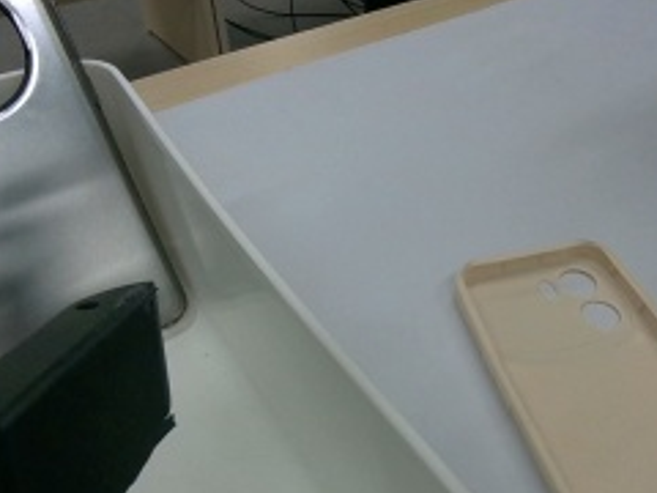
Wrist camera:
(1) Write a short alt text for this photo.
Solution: A beige phone case lies on a pale tabletop beside a white container holding a shiny silver item.
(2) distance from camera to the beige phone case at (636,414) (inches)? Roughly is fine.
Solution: 9 inches
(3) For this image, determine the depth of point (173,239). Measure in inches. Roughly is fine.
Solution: 11 inches
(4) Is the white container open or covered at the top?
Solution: Open at the top
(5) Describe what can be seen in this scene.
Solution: A white container with a shiny silver item inside stands on a pale surface with a light wooden edge, and a beige phone case lies to its right. A dark gripper part reaches in at the lower left, and some dark cables are visible in the background at the top.
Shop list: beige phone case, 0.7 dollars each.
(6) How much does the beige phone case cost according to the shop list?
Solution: It costs 0.7 dollars.
